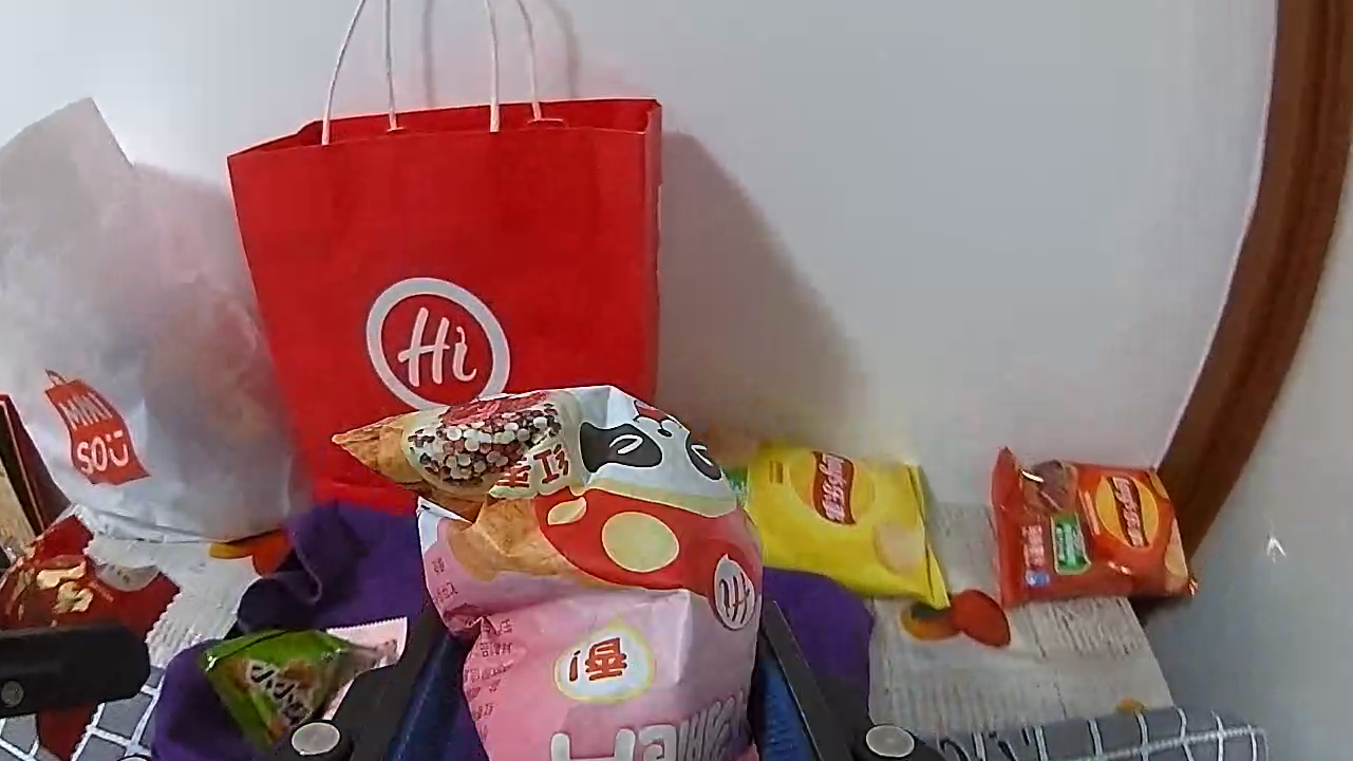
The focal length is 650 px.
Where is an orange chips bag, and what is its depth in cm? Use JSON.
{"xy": [1074, 529], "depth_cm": 37.2}
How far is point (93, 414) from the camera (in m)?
0.345
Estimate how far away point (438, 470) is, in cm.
10.3
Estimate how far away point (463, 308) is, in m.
0.315
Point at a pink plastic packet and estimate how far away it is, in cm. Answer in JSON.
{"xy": [587, 538], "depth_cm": 9.7}
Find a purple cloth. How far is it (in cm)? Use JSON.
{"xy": [353, 567], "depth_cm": 40.3}
